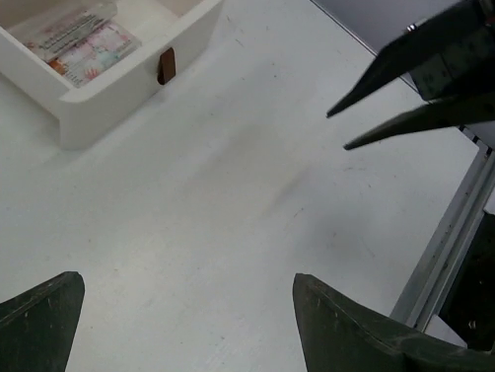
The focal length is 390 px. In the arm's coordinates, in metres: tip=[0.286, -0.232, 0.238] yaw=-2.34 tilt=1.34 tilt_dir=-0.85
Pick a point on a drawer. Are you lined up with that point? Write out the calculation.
Drawer: pixel (179, 25)
Going straight down, the gripper lands at: (123, 359)
Offset right in the image ~ 0.022 m
Offset up in the image ~ 0.333 m
Image right, in the arm's axes = (cos(yaw), sin(yaw)) = (cos(-2.34), sin(-2.34)) = (-0.696, -0.718)
Image up, in the arm's axes = (-sin(yaw), cos(yaw)) = (0.718, -0.696)
Move = offset right * image right + offset up * image up = 0.022 * (-0.696, -0.718) + 0.333 * (0.718, -0.696) = (0.224, -0.248) m
New position = tip + move = (0.286, -0.232) + (0.224, -0.248) = (0.510, -0.480) m
Length of the move = sqrt(0.224**2 + (-0.248)**2) = 0.334 m
Lined up (within 0.02 m)? 0.334 >= 0.02, so no
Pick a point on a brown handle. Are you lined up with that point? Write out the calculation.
Brown handle: pixel (166, 72)
Going straight down, the gripper lands at: (123, 359)
Offset right in the image ~ 0.015 m
Offset up in the image ~ 0.296 m
Image right, in the arm's axes = (cos(yaw), sin(yaw)) = (cos(-2.34), sin(-2.34)) = (-0.696, -0.718)
Image up, in the arm's axes = (-sin(yaw), cos(yaw)) = (0.718, -0.696)
Move = offset right * image right + offset up * image up = 0.015 * (-0.696, -0.718) + 0.296 * (0.718, -0.696) = (0.202, -0.217) m
New position = tip + move = (0.286, -0.232) + (0.202, -0.217) = (0.488, -0.449) m
Length of the move = sqrt(0.202**2 + (-0.217)**2) = 0.296 m
Lined up (within 0.02 m)? 0.296 >= 0.02, so no
